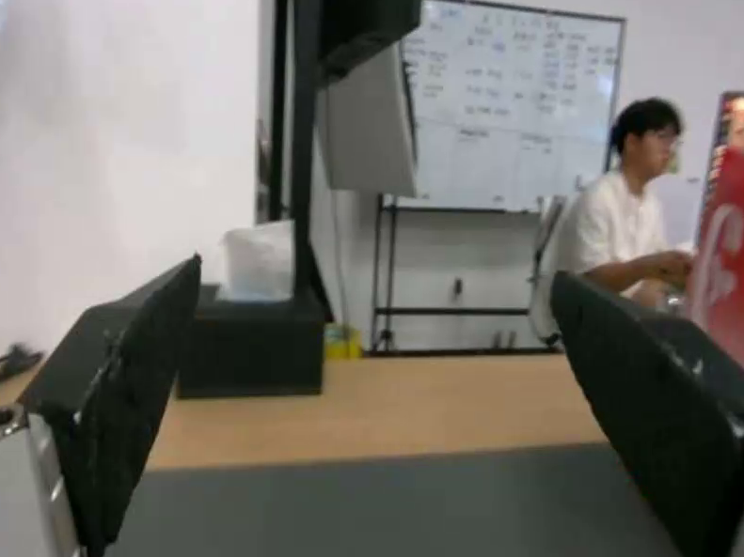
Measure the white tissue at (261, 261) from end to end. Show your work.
True span ≈ 9.2 cm
Opposite edges: (226, 261), (293, 261)
Span in pixels = 293 - 226 = 67 px
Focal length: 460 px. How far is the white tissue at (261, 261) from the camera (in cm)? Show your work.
Distance = focal length * true span / span in pixels = 460 * 9.2 / 67 = 63.2 cm
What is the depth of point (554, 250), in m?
2.18
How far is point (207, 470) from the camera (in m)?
0.49
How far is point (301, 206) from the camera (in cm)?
86.0
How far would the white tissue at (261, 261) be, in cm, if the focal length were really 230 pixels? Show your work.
Distance = focal length * true span / span in pixels = 230 * 9.2 / 67 = 31.6 cm
